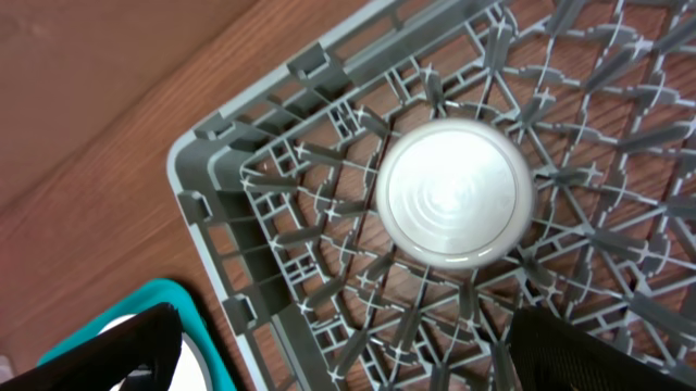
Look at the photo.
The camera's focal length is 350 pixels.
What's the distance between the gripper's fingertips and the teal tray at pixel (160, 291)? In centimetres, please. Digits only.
39.3
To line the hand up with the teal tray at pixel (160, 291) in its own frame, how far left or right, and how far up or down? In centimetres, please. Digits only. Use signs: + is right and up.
(-21.9, -20.5)
